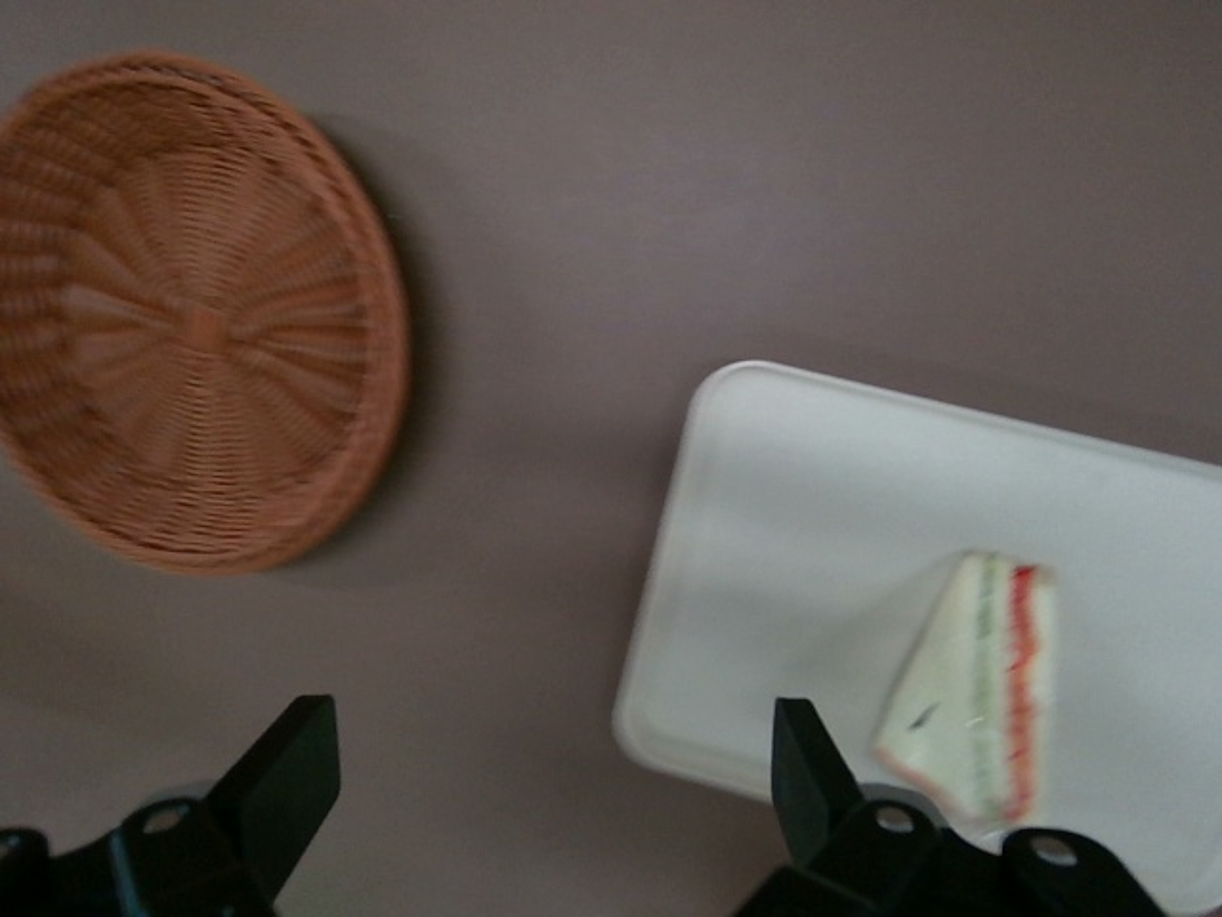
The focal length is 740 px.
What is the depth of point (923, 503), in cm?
42.2
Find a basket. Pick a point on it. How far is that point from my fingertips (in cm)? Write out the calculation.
Where the fingertips would meet: pixel (561, 706), depth ~ 16.3 cm
Basket: pixel (205, 310), depth ~ 45.9 cm
Forward = object depth - fingertip depth = 45.9 - 16.3 = 29.6 cm
Right of the fingertips ~ -24.4 cm
Down from the fingertips ~ -15.1 cm
Straight-line distance = sqrt(forward**2 + right**2 + down**2) = sqrt(29.6**2 + (-24.4)**2 + (-15.1)**2) = 41.2 cm
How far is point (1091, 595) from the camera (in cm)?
41.7
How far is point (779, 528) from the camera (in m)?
0.438
